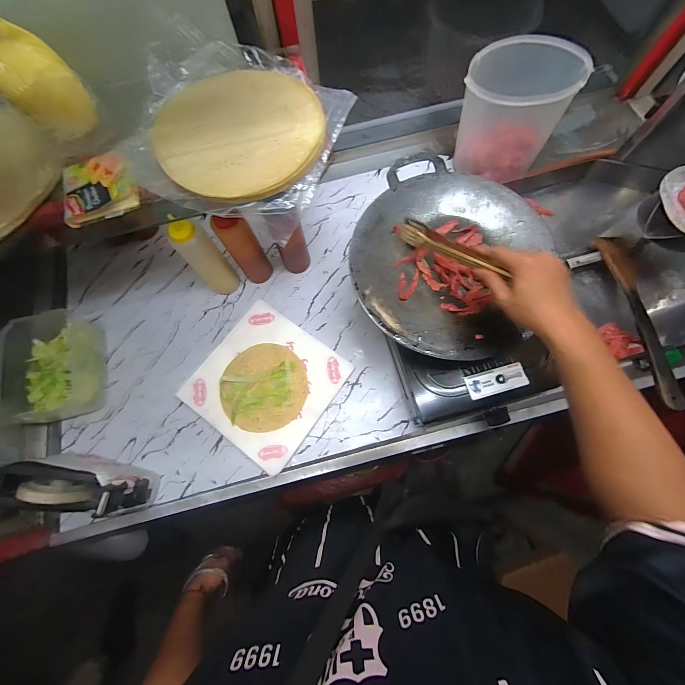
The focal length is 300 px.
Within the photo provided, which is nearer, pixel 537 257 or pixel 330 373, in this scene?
pixel 537 257

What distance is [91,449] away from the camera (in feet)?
1.864

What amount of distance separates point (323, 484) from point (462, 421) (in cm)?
57.9

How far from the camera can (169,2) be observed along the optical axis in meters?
0.441

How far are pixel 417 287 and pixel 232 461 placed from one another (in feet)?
1.492

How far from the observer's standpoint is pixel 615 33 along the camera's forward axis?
74.9 cm

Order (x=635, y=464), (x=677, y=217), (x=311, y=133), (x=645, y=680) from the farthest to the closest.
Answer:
(x=677, y=217), (x=311, y=133), (x=635, y=464), (x=645, y=680)

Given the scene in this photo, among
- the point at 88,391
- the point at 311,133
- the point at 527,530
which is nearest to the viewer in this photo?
the point at 311,133

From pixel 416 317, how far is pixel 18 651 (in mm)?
1368

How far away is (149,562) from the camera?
1.167 metres

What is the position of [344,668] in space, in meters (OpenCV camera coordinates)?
(0.001, 0.229, 0.208)

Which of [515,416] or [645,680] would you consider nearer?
[645,680]

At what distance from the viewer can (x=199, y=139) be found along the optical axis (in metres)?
0.382

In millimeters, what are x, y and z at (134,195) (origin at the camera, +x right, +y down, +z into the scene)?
(-274, -194, 390)

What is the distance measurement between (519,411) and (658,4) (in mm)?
952

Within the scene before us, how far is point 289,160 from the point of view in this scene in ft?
1.228

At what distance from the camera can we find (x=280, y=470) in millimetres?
529

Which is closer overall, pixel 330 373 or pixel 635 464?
pixel 635 464

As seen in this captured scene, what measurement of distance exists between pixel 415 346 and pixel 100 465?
0.580 metres

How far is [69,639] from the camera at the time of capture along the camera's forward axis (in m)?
0.917

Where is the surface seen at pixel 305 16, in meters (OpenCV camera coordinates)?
(-0.058, -0.518, 0.472)

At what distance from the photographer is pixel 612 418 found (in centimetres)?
31.7

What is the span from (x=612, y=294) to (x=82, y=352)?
3.378ft
